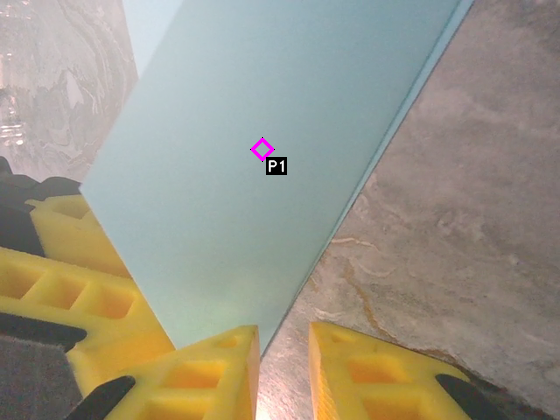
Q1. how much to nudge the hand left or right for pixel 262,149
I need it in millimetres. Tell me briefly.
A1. 5 mm left or so.

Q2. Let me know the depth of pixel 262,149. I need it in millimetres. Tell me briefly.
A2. Roughly 78 mm.

